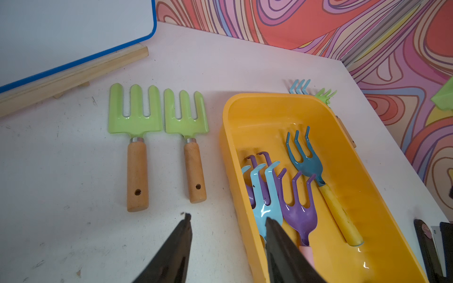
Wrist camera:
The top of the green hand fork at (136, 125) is 3 centimeters above the tabletop.
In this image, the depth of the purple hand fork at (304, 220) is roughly 26 centimeters.
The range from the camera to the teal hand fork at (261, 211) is 22 centimeters.
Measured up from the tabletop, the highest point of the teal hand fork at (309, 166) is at 2 centimeters.
